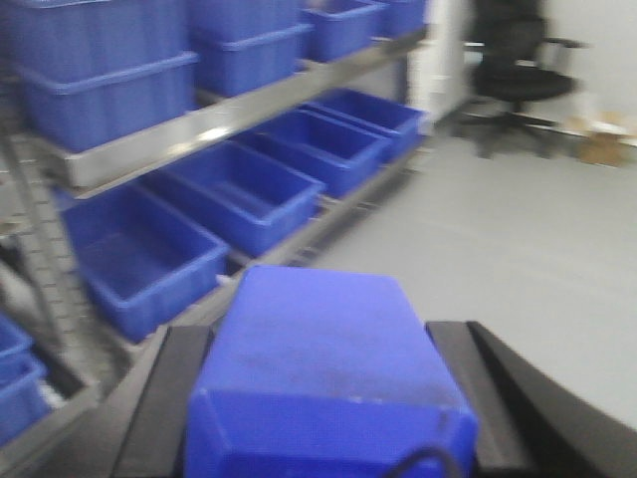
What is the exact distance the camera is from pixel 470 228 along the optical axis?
2.23 metres

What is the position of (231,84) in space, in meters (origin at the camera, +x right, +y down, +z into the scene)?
(-0.232, -0.375, 1.340)

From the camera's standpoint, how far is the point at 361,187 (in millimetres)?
2059

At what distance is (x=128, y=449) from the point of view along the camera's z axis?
0.249 feet

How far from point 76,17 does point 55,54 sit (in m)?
0.08

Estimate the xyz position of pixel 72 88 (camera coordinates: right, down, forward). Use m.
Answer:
(-0.492, -0.270, 0.999)

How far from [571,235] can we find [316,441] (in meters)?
2.34

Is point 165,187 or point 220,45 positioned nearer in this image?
point 220,45

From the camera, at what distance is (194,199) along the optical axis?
167.2cm

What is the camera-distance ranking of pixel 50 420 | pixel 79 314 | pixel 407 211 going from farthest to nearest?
1. pixel 407 211
2. pixel 79 314
3. pixel 50 420

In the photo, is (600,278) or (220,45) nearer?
(220,45)

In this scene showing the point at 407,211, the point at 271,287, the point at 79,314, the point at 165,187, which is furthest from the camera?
the point at 407,211

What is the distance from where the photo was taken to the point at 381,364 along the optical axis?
86mm

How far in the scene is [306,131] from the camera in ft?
7.60

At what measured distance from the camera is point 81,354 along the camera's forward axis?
1.23m

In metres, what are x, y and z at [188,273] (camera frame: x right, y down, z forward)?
(-0.373, 0.149, 1.436)

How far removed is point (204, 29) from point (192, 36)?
0.05 metres

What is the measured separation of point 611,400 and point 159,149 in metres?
1.38

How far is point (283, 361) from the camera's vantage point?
0.09 metres

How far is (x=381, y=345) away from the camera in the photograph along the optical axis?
3.69 inches

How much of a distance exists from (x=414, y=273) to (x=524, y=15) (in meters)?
1.90

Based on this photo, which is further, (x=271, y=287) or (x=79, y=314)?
(x=79, y=314)

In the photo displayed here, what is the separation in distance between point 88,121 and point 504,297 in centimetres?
146.0
